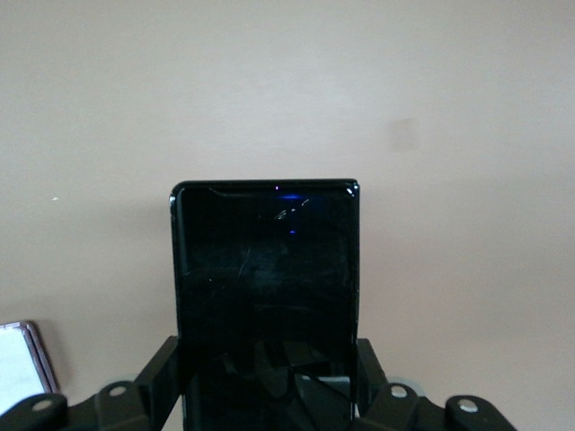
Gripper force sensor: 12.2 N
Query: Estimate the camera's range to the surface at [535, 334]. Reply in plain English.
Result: The surface at [535, 334] sits 14.4 inches from the camera.
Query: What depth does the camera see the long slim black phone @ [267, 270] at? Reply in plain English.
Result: The camera sees the long slim black phone @ [267, 270] at a depth of 5.2 inches.
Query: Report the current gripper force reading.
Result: The gripper force sensor reads 12.2 N.
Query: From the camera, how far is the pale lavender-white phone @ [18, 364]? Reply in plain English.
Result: From where the picture was taken, the pale lavender-white phone @ [18, 364] is about 12.8 inches away.
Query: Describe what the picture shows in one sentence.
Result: A glossy black phone-like device sits between two black gripper fingers against a plain beige surface, with part of a pale-faced device at the left edge.
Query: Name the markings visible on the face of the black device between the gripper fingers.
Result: Smudges and bright reflections
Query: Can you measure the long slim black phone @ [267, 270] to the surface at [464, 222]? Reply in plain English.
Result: The surface at [464, 222] lies at a distance from the long slim black phone @ [267, 270] of about 10.7 inches.
